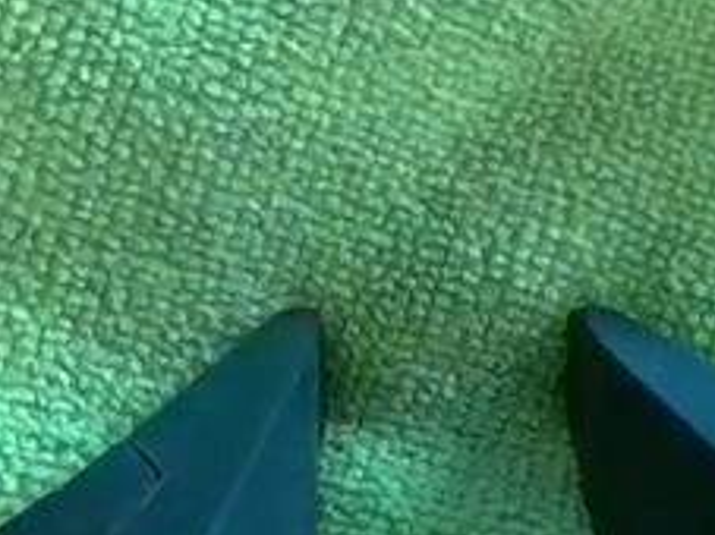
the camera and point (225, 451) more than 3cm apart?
Yes.
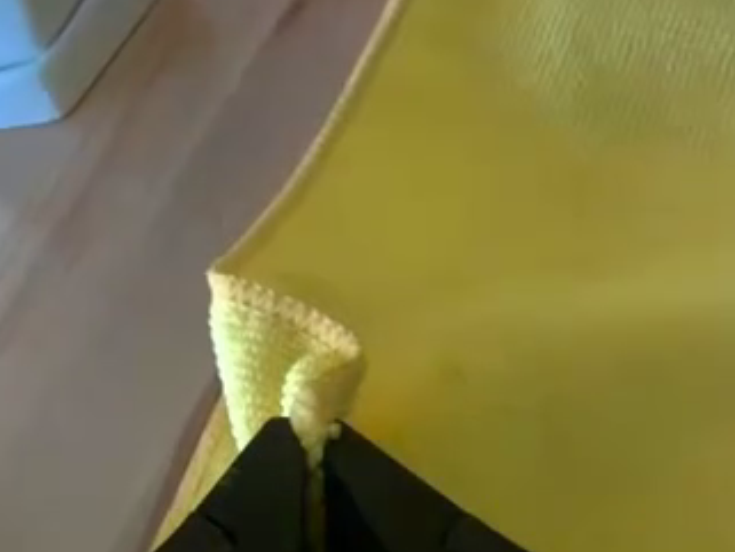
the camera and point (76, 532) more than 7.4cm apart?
Yes.
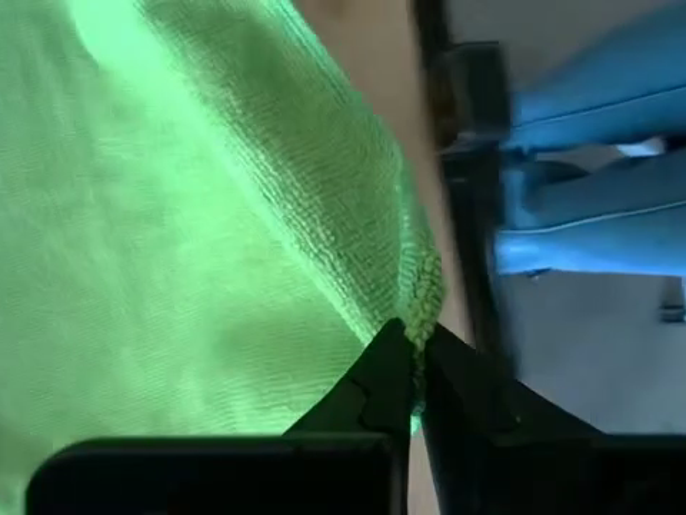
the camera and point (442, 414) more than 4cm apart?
Yes.
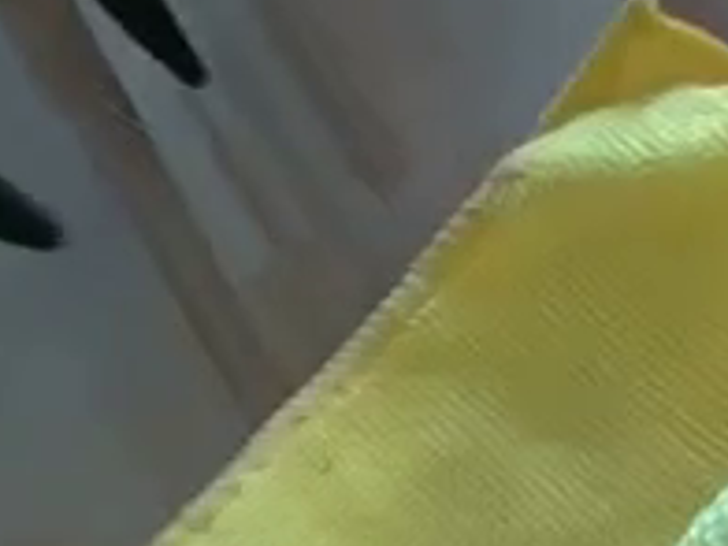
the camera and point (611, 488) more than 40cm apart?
No.
